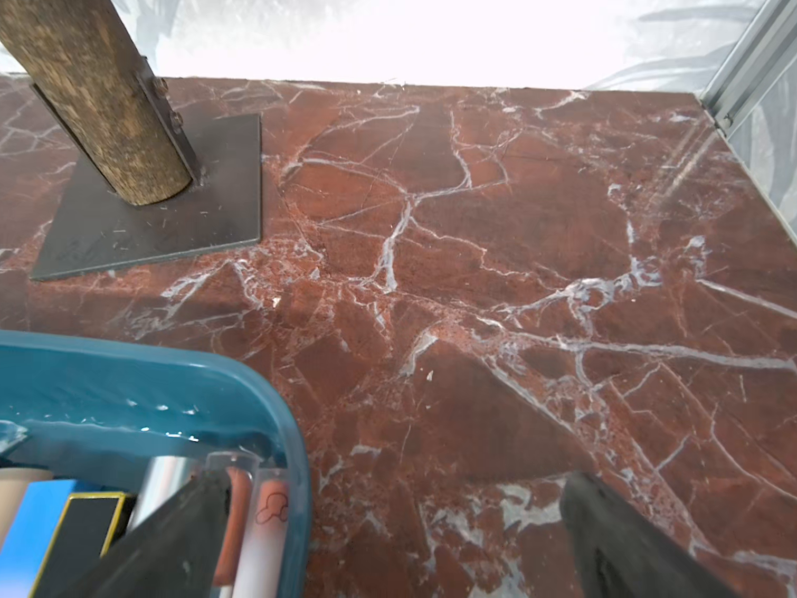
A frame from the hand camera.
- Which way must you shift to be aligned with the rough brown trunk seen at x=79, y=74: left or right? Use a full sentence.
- To bring the tool in line with the rough brown trunk seen at x=79, y=74, nudge it left.
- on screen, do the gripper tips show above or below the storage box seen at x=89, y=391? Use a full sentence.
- In the image, the gripper tips are below the storage box seen at x=89, y=391.
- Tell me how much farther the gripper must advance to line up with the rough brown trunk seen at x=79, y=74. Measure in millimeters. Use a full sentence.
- The remaining forward travel before the fingers are even with the rough brown trunk seen at x=79, y=74 is 149 mm.
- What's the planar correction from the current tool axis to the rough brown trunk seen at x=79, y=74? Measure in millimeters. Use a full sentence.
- In gripper coordinates, pointing the fingers straight at the rough brown trunk seen at x=79, y=74 calls for a shift of 167 mm left and 96 mm up.
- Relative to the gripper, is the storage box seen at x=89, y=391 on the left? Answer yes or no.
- Yes.
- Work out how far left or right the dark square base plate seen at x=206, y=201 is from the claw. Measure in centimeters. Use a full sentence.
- Seen from the wrist camera, the dark square base plate seen at x=206, y=201 is offset from the fingertips by 14.0 cm left.
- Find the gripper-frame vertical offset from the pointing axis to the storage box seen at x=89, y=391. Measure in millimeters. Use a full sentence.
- In the tool frame, the vertical correction needed to align with the storage box seen at x=89, y=391 is 24 mm down.
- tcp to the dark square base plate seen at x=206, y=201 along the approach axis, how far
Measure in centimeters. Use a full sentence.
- Along where the gripper points, the separation between its tips and the dark square base plate seen at x=206, y=201 is 19.5 cm.
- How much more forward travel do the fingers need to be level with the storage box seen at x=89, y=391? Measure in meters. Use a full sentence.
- The fingertips would come level with the storage box seen at x=89, y=391 after a forward move of 0.059 m.
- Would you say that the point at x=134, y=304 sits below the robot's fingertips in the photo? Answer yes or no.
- No.
